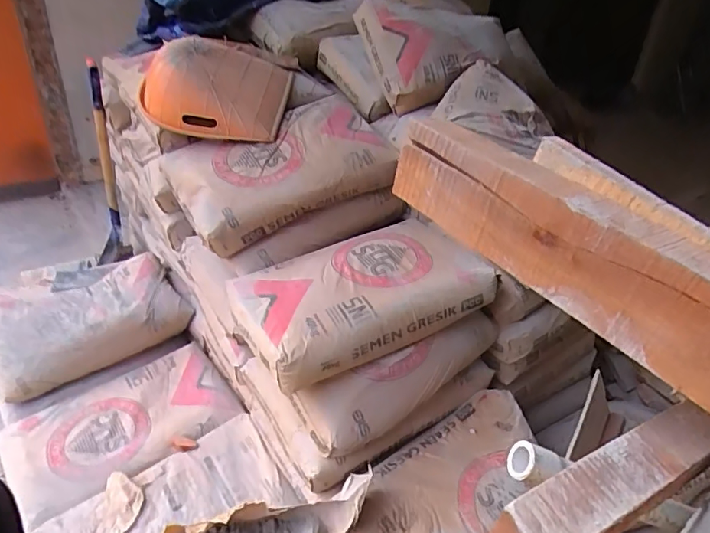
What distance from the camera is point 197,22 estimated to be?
1.670 meters

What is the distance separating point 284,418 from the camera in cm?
124.4

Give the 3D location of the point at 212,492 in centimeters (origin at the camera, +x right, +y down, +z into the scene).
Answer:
(-37.3, 59.7, 134.2)

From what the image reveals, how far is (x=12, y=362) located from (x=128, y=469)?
489 millimetres

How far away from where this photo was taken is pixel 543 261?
0.916ft

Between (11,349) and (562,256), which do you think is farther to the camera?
(11,349)

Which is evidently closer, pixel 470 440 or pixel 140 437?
pixel 470 440

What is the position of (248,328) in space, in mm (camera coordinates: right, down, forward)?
(-240, 142, 1151)

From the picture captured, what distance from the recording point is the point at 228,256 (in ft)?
4.497

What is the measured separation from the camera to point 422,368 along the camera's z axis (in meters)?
1.204

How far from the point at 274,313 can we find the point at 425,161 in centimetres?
82.4

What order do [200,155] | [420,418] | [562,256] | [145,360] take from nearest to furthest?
[562,256], [420,418], [200,155], [145,360]

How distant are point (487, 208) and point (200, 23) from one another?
1.685 m

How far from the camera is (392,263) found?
4.110ft

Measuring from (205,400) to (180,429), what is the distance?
0.132 m

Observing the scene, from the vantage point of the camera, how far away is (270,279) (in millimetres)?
1240

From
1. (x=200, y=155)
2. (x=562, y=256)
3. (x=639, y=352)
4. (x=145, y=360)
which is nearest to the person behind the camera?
(x=639, y=352)

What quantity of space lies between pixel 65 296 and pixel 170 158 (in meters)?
0.747

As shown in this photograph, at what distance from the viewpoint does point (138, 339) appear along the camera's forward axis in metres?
1.690

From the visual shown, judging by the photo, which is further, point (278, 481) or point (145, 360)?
point (145, 360)

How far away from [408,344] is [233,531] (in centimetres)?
55.7

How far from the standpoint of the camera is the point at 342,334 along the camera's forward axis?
3.507 feet

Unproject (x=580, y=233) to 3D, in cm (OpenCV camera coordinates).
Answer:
(12.0, -1.7, 25.6)
